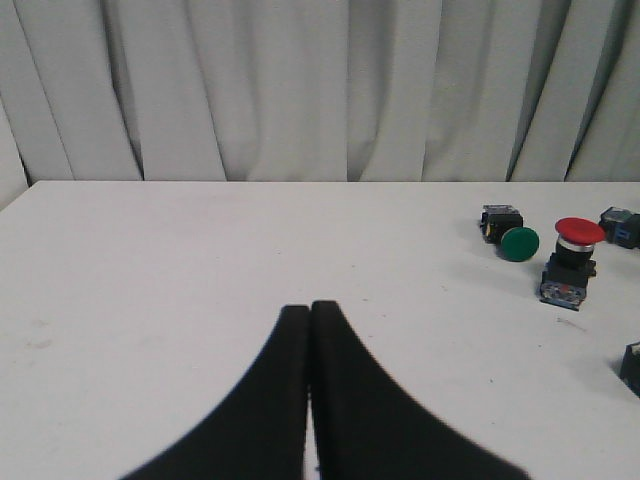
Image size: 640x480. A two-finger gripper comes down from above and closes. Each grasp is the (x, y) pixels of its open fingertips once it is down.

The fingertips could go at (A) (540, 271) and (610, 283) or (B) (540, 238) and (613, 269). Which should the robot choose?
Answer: B

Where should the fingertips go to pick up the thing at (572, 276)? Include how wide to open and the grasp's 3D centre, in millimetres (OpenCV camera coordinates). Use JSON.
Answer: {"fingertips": [[536, 247], [610, 265]], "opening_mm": 63, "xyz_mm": [237, 36, 465]}

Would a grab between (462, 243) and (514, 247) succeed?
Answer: No

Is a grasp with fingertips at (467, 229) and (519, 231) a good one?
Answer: No

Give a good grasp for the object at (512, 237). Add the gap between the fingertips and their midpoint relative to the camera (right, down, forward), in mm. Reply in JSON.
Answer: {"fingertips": [[490, 253], [544, 256]], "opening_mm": 56, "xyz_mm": [214, 41, 538]}

